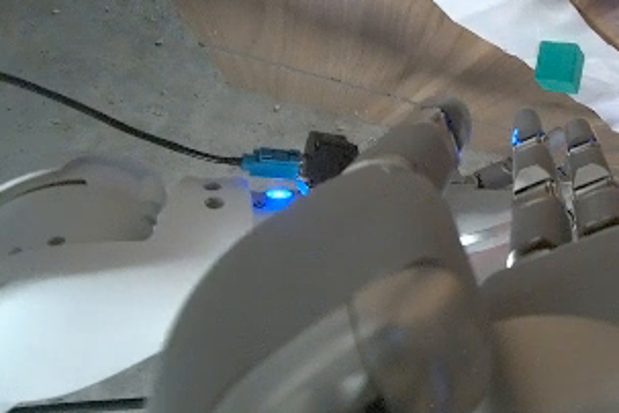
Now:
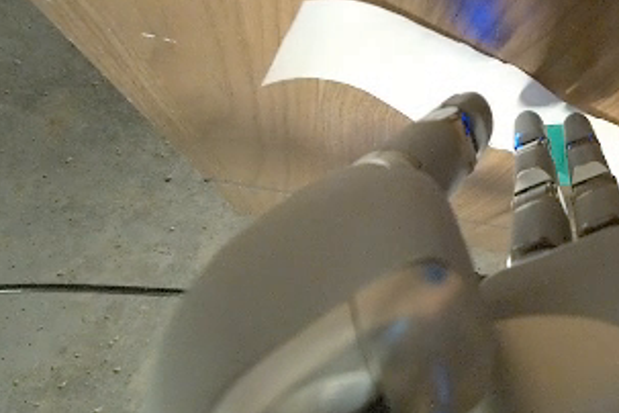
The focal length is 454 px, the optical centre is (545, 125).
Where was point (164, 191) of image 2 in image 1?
[155, 54]
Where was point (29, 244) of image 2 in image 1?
[22, 91]
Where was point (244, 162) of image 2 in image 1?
[242, 27]
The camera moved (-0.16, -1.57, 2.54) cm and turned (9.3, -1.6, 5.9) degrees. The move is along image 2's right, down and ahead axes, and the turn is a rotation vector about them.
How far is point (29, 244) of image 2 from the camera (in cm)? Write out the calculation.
In image 1: (22, 91)
Lens distortion: small, but non-square pixels can throw off triangulation
Estimated depth ~ 63.9 cm
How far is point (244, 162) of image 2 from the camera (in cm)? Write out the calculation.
In image 1: (242, 27)
Lens distortion: small, but non-square pixels can throw off triangulation
Estimated depth ~ 40.3 cm
